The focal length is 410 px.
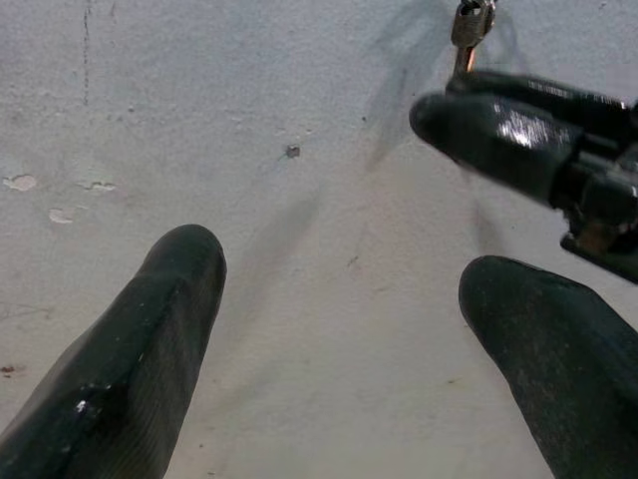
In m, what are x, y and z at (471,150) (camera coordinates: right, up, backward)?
(0.055, 0.035, -0.150)

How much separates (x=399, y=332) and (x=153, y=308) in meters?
0.26

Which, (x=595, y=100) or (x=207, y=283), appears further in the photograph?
(x=595, y=100)

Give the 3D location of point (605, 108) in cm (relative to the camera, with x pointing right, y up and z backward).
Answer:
(8.6, 4.1, -12.2)

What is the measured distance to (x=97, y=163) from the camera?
0.22 m

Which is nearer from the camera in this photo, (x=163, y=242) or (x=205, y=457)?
(x=163, y=242)

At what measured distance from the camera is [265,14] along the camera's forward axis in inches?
7.58

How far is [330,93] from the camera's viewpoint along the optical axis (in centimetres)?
21.3

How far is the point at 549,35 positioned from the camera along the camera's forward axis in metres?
0.20

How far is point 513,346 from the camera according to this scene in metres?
0.08

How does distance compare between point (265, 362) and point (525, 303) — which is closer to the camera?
point (525, 303)

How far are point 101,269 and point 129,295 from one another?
0.21m

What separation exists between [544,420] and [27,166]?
254mm

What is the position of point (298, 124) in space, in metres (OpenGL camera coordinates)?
(-0.013, 0.065, -0.219)

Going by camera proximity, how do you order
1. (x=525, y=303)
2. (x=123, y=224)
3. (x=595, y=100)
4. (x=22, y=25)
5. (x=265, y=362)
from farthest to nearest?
(x=265, y=362) → (x=123, y=224) → (x=22, y=25) → (x=595, y=100) → (x=525, y=303)

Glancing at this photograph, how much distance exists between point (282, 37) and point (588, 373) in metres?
0.19

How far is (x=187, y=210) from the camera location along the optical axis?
0.775ft

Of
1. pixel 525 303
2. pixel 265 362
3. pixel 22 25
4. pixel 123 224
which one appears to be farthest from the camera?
pixel 265 362

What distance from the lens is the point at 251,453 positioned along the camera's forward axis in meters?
0.35

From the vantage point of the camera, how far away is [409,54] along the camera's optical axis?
0.20 metres

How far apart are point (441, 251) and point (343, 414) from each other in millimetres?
165

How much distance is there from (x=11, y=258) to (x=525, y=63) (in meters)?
0.31

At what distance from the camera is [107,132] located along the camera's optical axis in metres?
0.21
